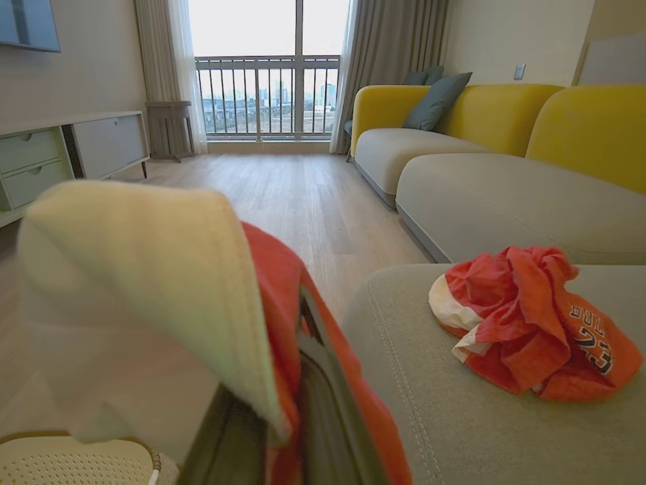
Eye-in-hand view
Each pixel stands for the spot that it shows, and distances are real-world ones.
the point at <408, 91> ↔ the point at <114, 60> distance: 2.5 meters
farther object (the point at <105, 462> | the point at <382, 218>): the point at <382, 218>
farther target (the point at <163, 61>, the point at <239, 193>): the point at <163, 61>
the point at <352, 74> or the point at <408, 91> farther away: the point at <352, 74>
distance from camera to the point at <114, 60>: 2.6 meters
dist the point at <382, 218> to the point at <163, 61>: 2.8 meters
